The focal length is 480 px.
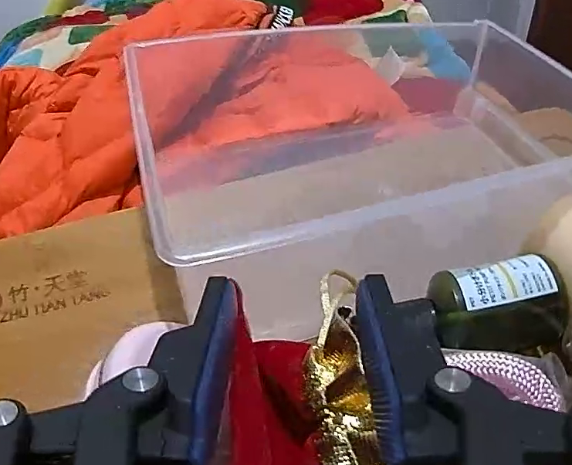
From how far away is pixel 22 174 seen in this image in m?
0.293

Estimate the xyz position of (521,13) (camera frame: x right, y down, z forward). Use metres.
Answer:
(1.339, -1.202, 2.233)

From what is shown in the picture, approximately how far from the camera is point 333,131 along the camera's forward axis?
1.034 ft

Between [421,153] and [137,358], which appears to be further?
[421,153]

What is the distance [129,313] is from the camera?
8.03 inches

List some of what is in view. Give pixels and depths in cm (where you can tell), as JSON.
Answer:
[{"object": "green bottle", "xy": [499, 297], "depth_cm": 17.0}, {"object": "pink rope coil", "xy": [506, 382]}, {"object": "clear plastic box", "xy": [375, 196]}, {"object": "gold collar", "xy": [345, 414], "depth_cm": 11.2}, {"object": "table", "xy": [35, 327], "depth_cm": 19.2}, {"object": "orange jacket", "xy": [52, 150], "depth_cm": 30.0}]

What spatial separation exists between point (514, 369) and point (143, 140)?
0.155m

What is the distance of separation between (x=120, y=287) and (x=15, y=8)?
167.6 cm

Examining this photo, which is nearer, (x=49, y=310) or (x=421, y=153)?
(x=49, y=310)

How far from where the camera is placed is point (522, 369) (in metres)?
0.139

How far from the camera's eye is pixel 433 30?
11.41 inches

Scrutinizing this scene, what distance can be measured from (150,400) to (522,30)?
284.4cm

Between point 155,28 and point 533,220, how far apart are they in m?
0.309

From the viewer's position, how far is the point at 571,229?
184 mm

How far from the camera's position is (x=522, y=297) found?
0.169 metres

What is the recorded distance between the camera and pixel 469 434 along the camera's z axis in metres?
0.065

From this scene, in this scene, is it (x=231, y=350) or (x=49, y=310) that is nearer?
(x=231, y=350)

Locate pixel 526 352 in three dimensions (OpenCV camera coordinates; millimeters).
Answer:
(100, 54, 179)
